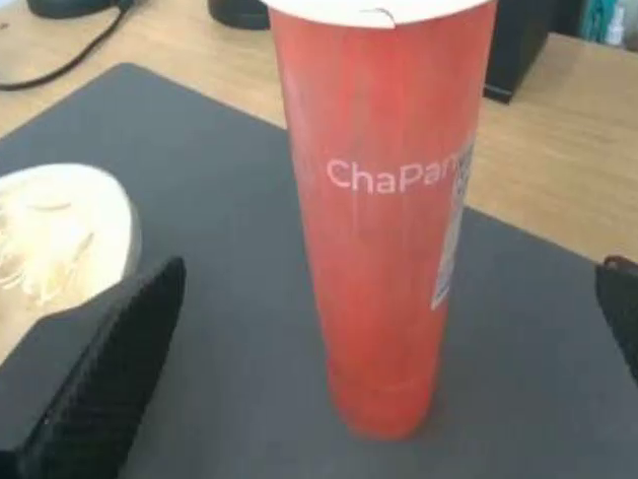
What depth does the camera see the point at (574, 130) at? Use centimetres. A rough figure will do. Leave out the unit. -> 41
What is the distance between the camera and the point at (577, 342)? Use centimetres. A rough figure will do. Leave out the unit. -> 27
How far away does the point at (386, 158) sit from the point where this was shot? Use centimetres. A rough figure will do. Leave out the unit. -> 16
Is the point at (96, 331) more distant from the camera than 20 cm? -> no
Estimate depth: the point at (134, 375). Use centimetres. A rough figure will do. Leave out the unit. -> 10
